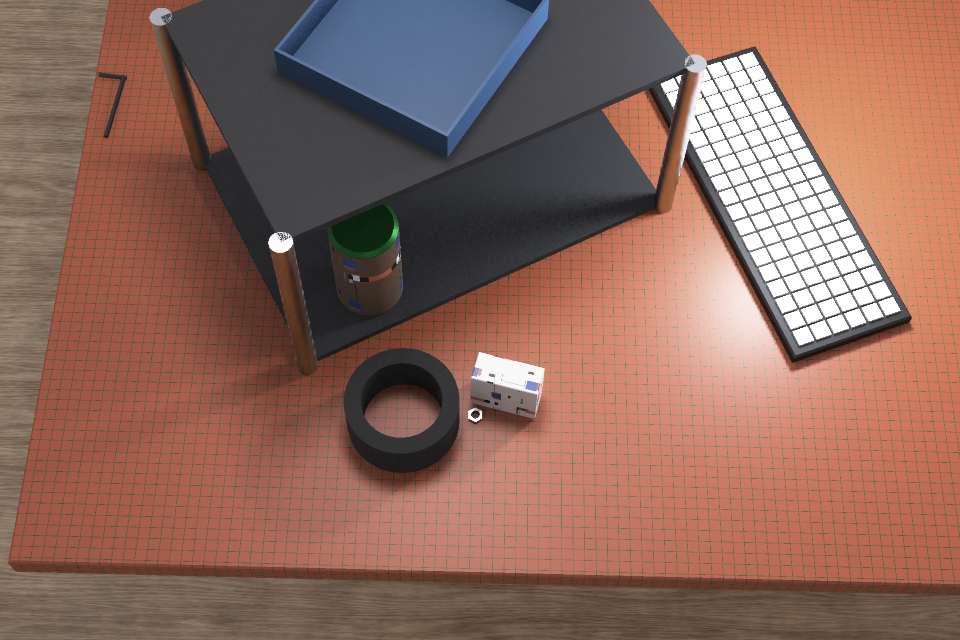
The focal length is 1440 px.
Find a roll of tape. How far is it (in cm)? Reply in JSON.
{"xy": [390, 375], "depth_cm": 137.6}
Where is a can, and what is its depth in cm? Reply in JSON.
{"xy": [367, 261], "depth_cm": 132.4}
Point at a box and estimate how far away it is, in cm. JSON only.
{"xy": [506, 385], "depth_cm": 133.8}
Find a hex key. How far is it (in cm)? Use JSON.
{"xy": [117, 98], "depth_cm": 154.6}
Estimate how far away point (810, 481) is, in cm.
135.8
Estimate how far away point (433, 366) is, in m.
1.355
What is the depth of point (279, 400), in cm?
139.0
